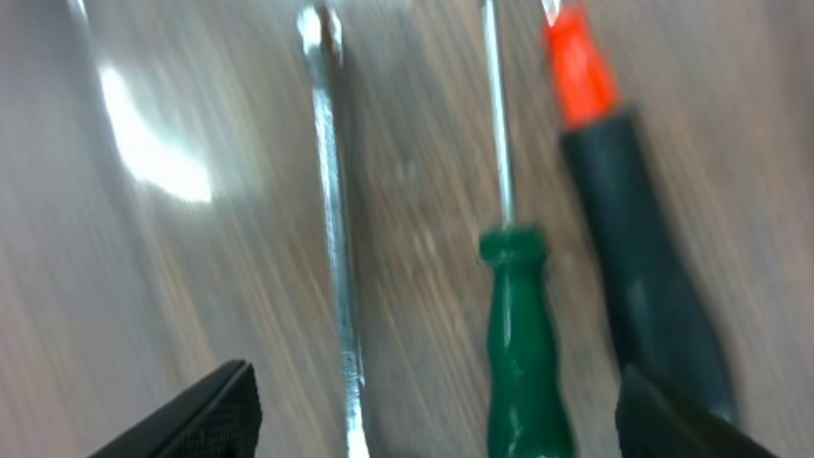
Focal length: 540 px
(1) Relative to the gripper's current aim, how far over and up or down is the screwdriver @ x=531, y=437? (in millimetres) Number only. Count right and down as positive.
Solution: +19, +21
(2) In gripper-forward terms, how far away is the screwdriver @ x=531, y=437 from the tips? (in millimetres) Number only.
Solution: 8
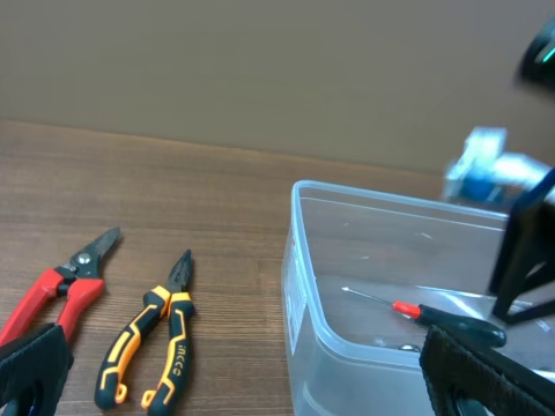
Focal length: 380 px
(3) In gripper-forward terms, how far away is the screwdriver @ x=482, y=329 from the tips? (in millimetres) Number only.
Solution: 184
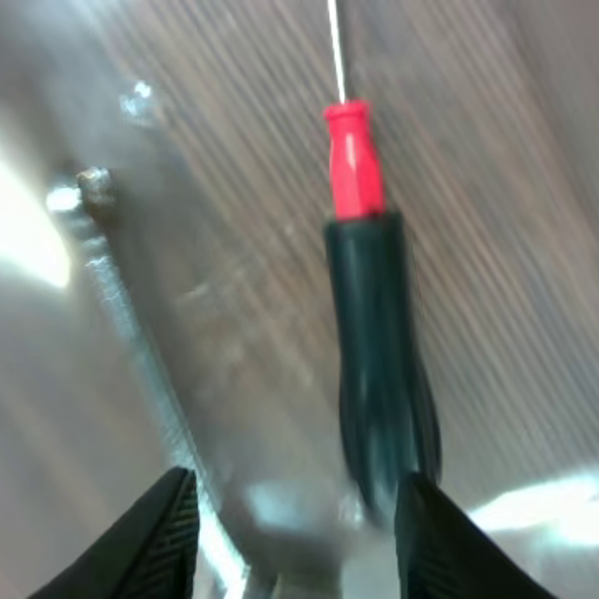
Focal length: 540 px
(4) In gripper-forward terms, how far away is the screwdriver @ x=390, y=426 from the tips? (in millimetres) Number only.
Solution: 31
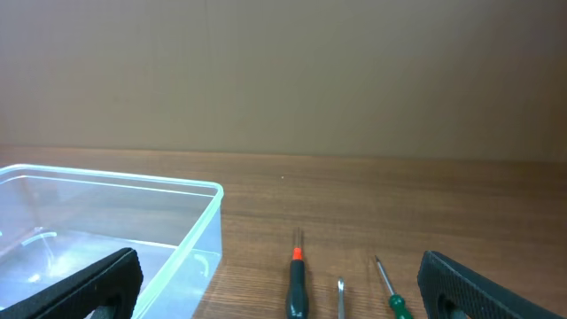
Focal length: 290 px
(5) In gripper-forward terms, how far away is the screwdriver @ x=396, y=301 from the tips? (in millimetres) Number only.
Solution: 130
